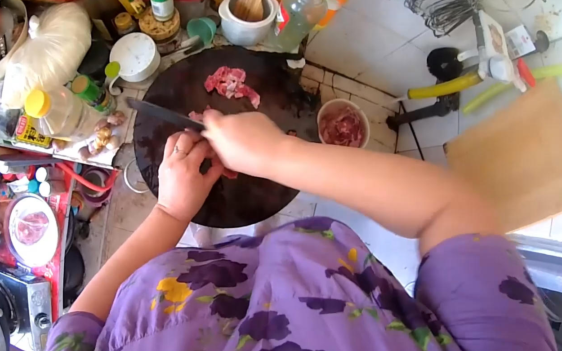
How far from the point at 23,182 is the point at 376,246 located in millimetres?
1184

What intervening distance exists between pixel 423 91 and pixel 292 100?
1.804 feet

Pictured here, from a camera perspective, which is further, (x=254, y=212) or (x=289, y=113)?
(x=289, y=113)

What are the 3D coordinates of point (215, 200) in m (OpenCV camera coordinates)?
(-0.107, 0.040, 0.444)

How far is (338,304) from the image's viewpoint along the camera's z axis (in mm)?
184

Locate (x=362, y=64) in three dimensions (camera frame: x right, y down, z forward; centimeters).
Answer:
(25.9, -34.2, 77.9)

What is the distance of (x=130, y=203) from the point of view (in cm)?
118.9

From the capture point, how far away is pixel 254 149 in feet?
1.126

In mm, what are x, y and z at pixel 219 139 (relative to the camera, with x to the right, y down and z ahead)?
(-79, -48, 354)

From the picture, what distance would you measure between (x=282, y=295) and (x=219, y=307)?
0.174ft

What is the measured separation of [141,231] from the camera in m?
0.343

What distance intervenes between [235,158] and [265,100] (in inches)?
27.41

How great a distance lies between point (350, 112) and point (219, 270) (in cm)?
68.0

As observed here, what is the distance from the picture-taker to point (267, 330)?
0.611ft

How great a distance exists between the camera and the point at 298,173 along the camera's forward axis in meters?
0.328

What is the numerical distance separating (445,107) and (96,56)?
810mm

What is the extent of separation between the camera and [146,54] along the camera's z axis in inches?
14.63

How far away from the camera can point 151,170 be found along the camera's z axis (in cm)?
41.4

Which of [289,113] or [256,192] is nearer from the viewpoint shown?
[256,192]

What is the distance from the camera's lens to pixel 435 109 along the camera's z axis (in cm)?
70.0
